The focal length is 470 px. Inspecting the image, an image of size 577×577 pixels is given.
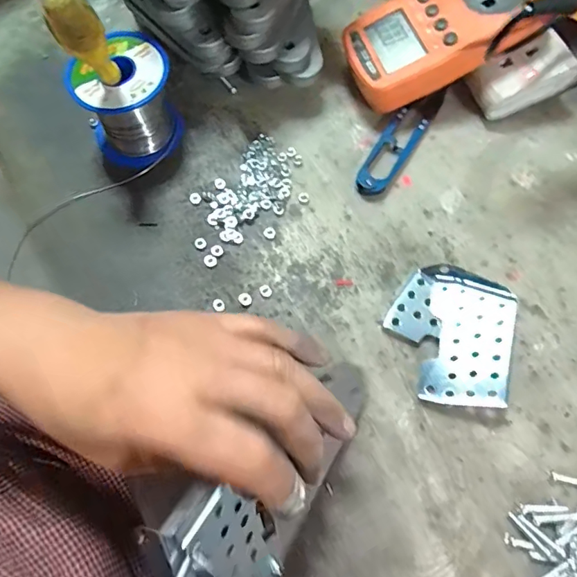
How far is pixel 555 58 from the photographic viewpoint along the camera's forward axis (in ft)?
1.05

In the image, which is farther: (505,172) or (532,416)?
(505,172)

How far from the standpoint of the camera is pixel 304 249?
311mm

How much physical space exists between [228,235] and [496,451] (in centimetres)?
19.9

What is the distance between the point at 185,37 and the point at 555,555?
36.2cm

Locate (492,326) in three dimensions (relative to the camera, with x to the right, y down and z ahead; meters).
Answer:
(0.114, 0.020, 0.282)

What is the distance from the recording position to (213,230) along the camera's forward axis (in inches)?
12.27

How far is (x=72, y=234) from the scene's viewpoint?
1.011ft

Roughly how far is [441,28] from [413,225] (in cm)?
13.2

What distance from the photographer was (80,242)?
30.6 centimetres

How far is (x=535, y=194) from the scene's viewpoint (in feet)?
1.09

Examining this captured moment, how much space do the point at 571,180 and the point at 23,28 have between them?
44.5 cm

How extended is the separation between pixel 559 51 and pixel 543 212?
10.8 cm

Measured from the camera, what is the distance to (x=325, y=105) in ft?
1.14

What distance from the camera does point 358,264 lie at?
309mm

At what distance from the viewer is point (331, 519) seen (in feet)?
0.86

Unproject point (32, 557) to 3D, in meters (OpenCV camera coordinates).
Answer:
(-0.183, 0.191, 0.333)

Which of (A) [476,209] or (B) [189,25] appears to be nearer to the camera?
(B) [189,25]

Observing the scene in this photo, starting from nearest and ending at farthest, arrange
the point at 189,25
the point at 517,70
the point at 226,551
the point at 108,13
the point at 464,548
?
1. the point at 226,551
2. the point at 464,548
3. the point at 189,25
4. the point at 517,70
5. the point at 108,13

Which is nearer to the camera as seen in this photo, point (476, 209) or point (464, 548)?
point (464, 548)

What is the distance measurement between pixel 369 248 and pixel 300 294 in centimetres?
5.6

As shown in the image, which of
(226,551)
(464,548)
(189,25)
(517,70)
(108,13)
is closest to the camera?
(226,551)

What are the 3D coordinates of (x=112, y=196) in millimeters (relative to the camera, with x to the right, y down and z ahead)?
(-127, -67, 319)
